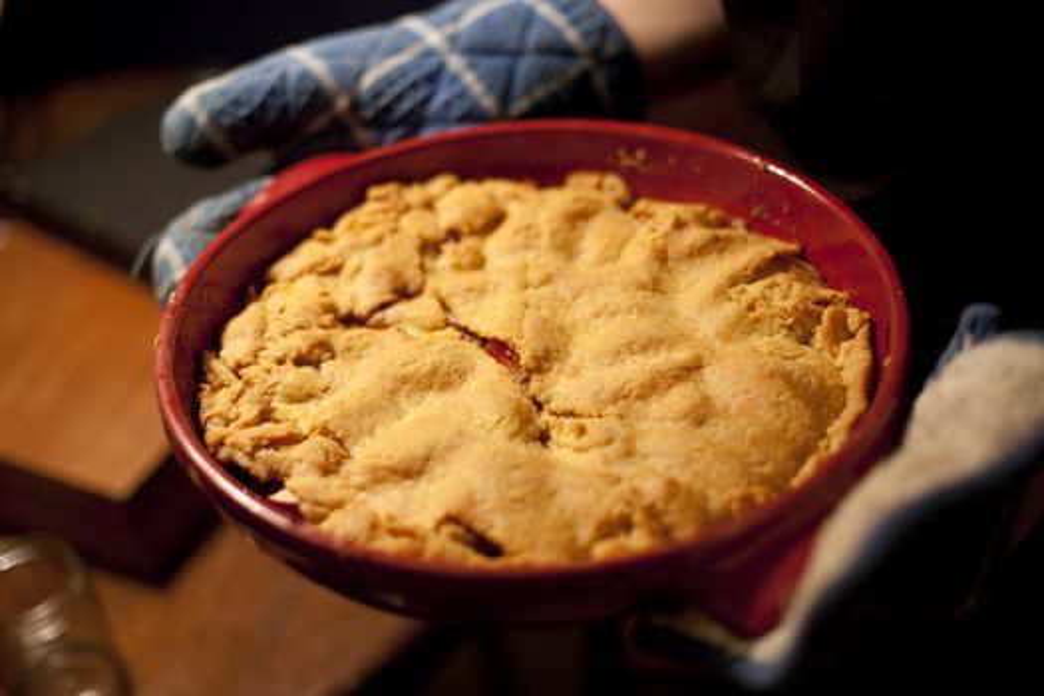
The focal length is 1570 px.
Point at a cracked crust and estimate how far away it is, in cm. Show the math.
Pixel: (533, 370)
Endpoints: (205, 382), (868, 358)
Span in the image = sqrt((868 - 205)^2 + (382 - 358)^2) = 663 px
Actual span ≈ 24.0 cm
Depth = focal length * actual span / span in the image = 1570 * 24.0 / 663 = 56.8 cm
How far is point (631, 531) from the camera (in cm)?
50.8
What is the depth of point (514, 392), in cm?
55.7
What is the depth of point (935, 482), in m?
0.446
